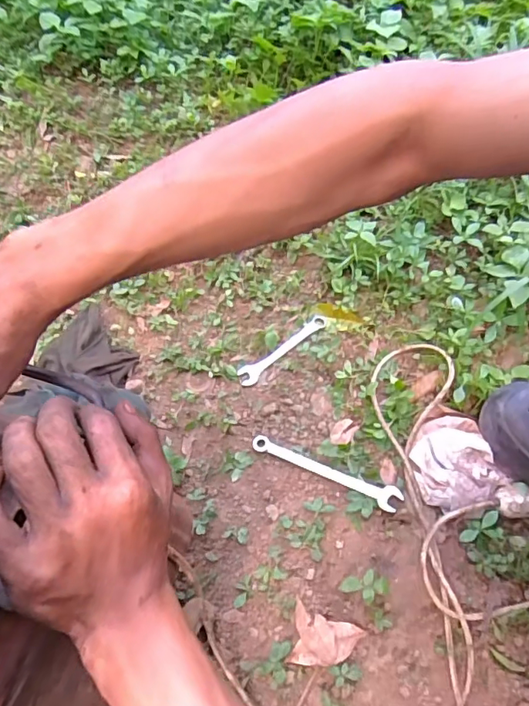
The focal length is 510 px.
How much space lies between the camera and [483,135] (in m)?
0.253

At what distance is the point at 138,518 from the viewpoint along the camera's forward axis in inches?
10.76

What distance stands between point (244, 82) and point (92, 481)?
2.722 ft

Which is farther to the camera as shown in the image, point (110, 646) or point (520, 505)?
point (520, 505)

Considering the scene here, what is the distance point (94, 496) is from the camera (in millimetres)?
261

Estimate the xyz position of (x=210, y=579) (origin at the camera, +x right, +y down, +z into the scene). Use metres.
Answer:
(-0.059, 0.252, 0.568)

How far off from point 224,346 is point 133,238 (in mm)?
412

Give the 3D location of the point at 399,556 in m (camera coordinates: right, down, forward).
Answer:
(0.152, 0.228, 0.566)

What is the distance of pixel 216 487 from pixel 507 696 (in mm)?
371

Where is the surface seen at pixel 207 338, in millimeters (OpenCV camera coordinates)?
(-81, -21, 725)

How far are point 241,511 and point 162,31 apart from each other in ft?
2.806

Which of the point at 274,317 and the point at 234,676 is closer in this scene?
the point at 234,676

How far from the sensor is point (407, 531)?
0.579 metres

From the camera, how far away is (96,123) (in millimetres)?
881

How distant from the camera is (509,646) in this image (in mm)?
524

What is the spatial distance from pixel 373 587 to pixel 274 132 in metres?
0.453

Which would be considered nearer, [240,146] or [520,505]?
[240,146]

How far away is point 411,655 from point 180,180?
515 millimetres

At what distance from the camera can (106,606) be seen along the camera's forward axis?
0.892 ft

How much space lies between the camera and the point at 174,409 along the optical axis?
67.3cm

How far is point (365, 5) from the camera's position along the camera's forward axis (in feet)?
2.869

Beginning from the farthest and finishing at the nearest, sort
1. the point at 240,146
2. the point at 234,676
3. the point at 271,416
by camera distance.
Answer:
the point at 271,416 → the point at 234,676 → the point at 240,146

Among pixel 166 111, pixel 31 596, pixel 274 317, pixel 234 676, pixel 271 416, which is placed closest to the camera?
pixel 31 596
